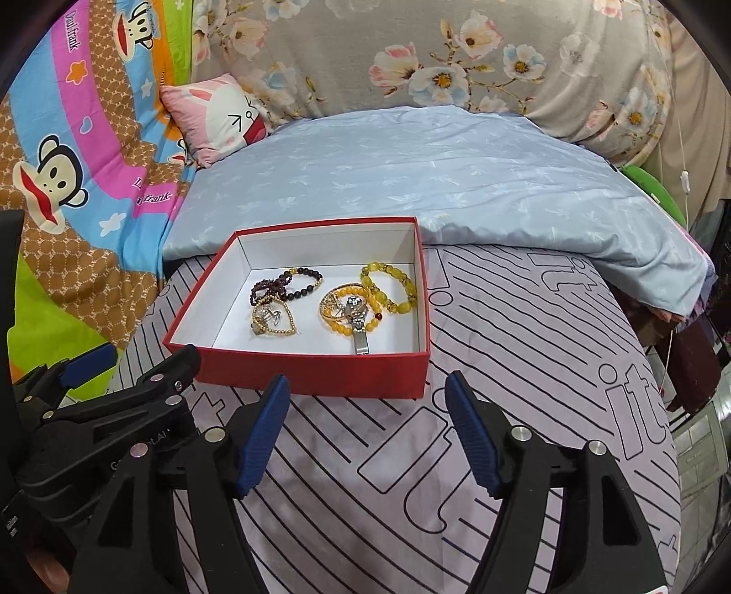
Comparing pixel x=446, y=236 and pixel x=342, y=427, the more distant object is pixel x=446, y=236.
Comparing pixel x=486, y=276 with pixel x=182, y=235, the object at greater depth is pixel x=182, y=235.
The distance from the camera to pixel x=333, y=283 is 33.1cm.
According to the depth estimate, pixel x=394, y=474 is 18.2cm from the camera.
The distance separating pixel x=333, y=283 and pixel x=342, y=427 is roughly 17.3cm.
